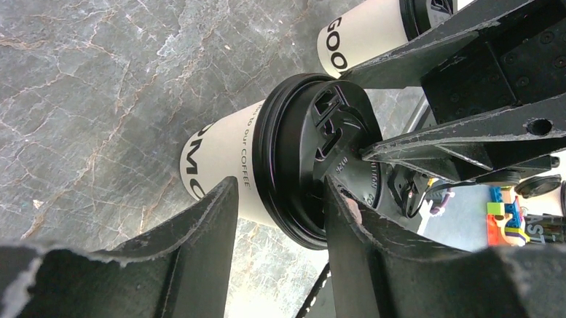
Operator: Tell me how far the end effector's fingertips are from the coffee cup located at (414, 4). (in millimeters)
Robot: 195 mm.
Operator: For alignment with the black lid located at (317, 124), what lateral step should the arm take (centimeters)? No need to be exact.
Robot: Right 2 cm.
